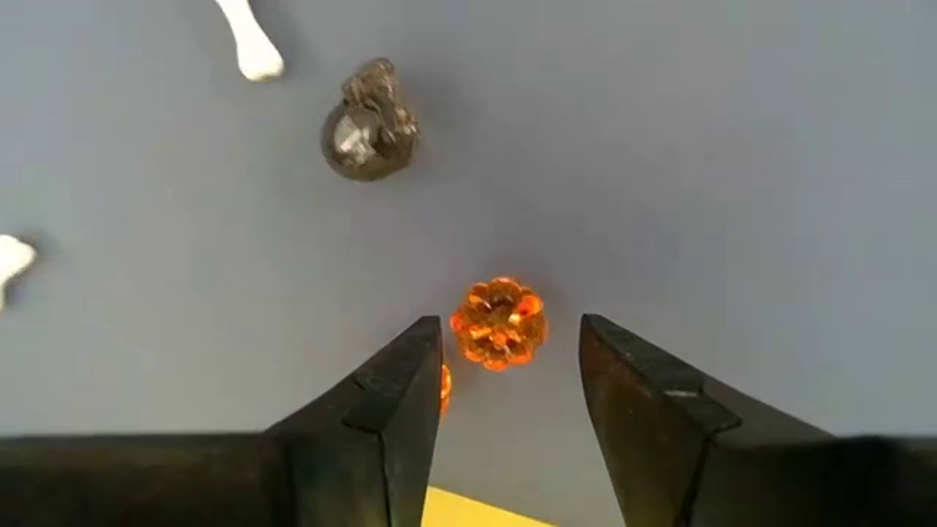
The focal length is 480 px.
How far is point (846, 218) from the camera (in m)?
0.109
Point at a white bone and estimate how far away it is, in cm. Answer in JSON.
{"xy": [251, 38], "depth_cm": 10.2}
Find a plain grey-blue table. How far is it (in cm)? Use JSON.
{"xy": [703, 161], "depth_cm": 10.7}
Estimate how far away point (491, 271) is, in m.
0.118
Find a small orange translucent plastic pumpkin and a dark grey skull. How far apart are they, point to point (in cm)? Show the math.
Small orange translucent plastic pumpkin: pixel (498, 322), depth ≈ 11.5 cm
Dark grey skull: pixel (368, 138), depth ≈ 9.9 cm
Gap across the image ≈ 4.9 cm
Depth gap = 11.5 - 9.9 = 1.6 cm
Straight-line distance = √(gap across the image² + depth gap²) = √(4.9² + 1.6²) = 5.2 cm
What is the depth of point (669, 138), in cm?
10.6
